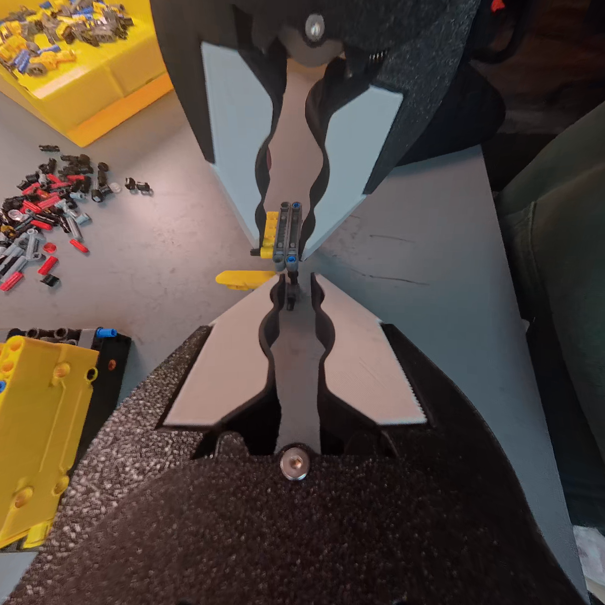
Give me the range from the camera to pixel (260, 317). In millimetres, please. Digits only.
100
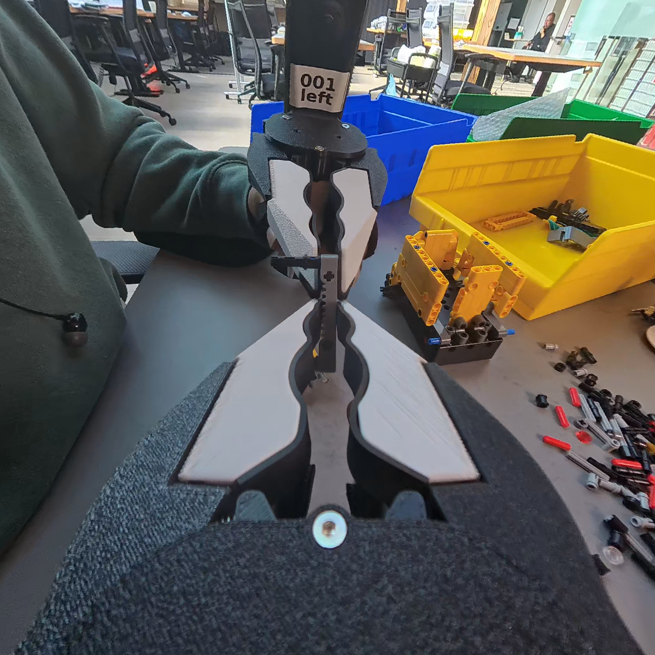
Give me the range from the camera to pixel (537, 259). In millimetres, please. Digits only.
371
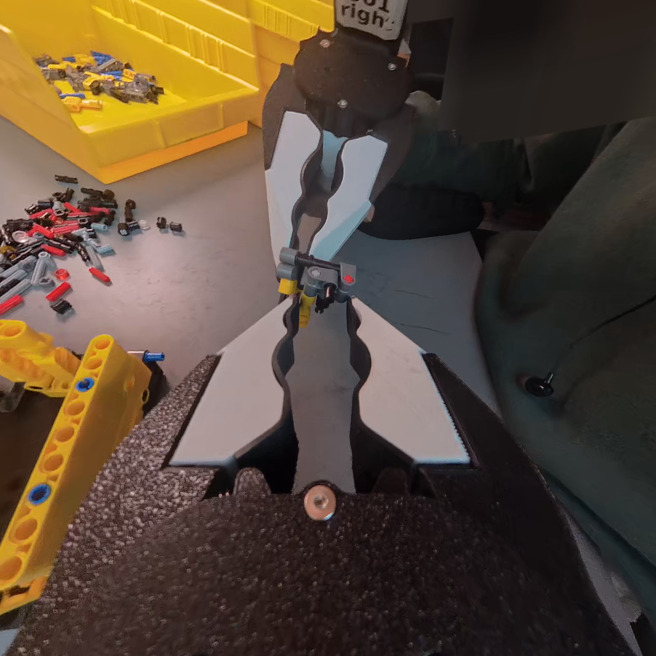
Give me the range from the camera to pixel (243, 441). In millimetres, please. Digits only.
67
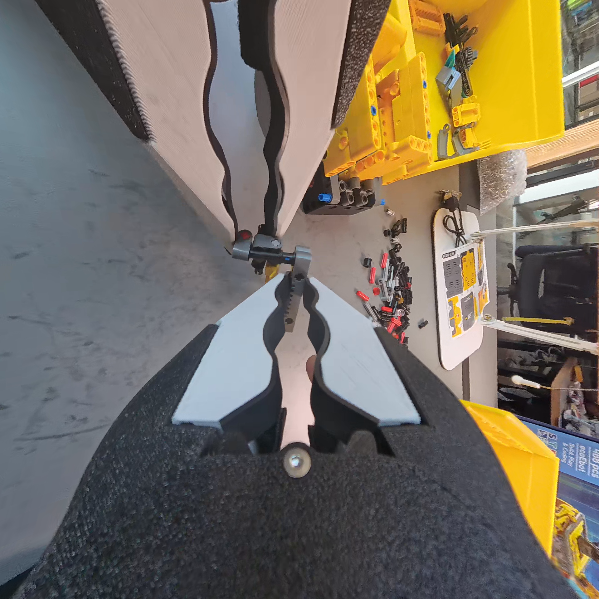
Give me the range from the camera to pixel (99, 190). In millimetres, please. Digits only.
123
